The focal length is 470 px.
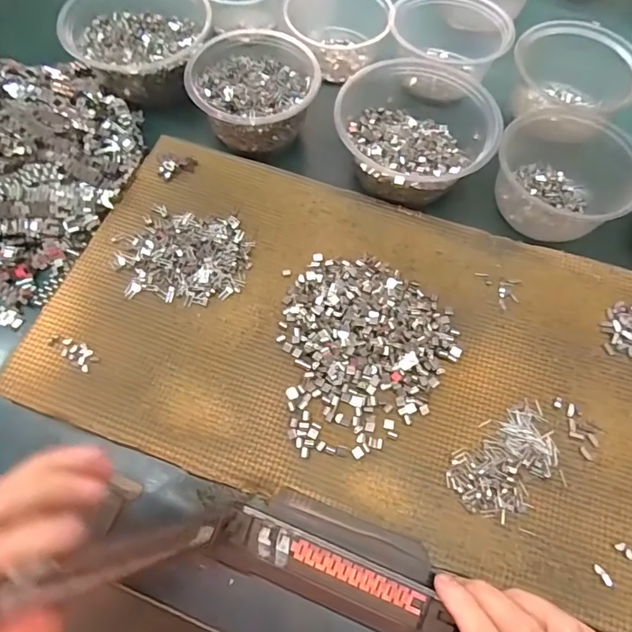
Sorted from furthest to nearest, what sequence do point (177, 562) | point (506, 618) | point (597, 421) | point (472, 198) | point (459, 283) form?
point (472, 198) > point (459, 283) > point (597, 421) > point (177, 562) > point (506, 618)

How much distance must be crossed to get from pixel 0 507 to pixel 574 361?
369mm

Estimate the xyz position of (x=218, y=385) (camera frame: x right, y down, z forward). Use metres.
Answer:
(-0.071, 0.051, 0.339)

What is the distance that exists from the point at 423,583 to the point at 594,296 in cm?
25.6

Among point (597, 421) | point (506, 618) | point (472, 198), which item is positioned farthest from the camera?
point (472, 198)

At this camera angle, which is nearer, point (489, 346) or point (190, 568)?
point (190, 568)

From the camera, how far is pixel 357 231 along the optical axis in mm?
405

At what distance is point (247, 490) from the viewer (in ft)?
1.02

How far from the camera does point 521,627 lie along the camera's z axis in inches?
9.78

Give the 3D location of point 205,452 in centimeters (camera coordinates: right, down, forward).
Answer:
(-7.6, 9.3, 31.8)

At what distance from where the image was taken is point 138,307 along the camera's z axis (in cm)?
36.4

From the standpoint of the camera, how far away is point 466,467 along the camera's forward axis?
0.32 meters

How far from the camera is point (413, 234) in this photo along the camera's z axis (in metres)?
0.41

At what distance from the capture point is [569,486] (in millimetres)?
316

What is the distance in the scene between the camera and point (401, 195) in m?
0.40

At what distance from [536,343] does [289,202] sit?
0.768 feet

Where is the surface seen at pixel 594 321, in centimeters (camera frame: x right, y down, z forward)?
(21.9, 0.4, 36.8)

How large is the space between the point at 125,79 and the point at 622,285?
0.46 m

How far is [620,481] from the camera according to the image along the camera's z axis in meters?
0.32

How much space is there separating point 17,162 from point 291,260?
234 millimetres

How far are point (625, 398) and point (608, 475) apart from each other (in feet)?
0.20

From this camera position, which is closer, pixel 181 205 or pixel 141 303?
pixel 141 303
